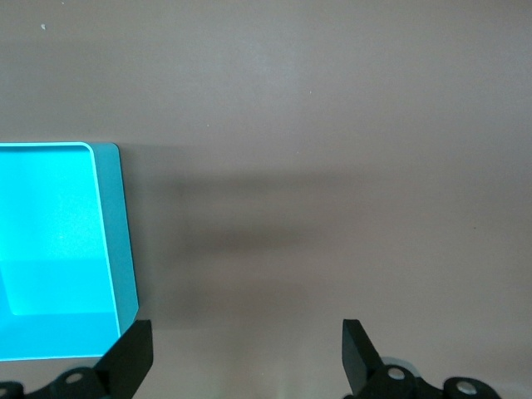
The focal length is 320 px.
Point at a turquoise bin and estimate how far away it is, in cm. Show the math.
Position in the image: (51, 249)
Edge pixels: (68, 142), (68, 357)
Apparent size = 357 − 142 = 215 px
Real size ≈ 32.8 cm
Distance = focal length × real size ÷ apparent size = 320 × 32.8 ÷ 215 = 48.8 cm
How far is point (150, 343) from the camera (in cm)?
14.9
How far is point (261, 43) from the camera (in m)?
0.462
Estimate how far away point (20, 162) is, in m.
0.495
